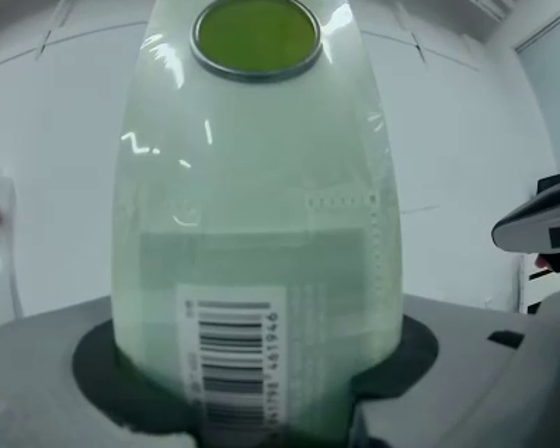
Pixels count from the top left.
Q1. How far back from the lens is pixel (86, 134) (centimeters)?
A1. 64.7 centimeters

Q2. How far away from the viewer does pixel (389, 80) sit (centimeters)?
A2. 95.7 centimeters

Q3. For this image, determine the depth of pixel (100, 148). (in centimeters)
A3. 66.7 centimeters

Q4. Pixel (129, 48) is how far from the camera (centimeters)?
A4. 66.1 centimeters

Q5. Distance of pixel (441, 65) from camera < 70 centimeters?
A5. No

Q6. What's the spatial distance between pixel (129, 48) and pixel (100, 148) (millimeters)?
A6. 555 millimeters

